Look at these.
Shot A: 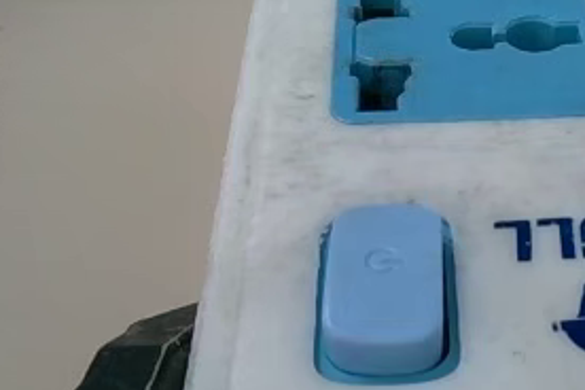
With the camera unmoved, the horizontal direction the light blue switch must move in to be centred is left.
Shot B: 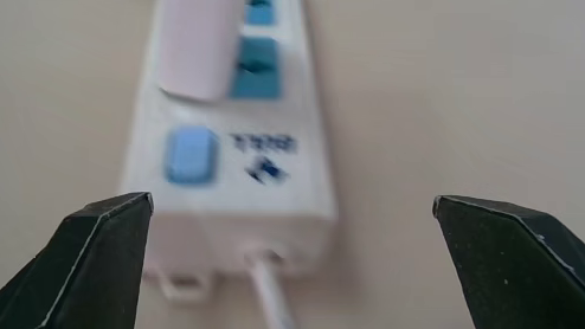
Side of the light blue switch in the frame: left.
